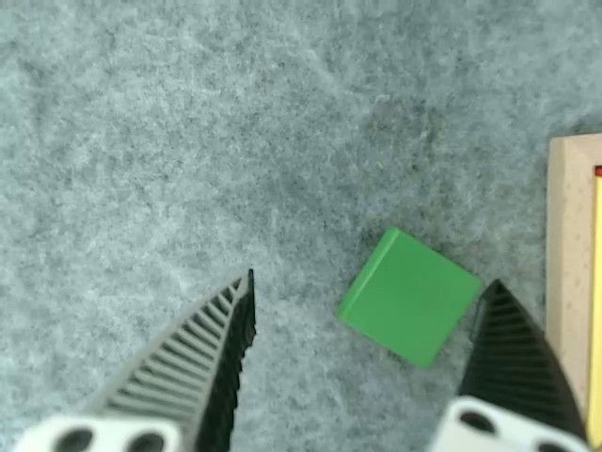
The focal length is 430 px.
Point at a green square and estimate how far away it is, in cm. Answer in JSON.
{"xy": [410, 296], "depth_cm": 13.1}
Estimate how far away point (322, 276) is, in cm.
13.6
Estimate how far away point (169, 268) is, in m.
0.13
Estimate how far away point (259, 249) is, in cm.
13.3
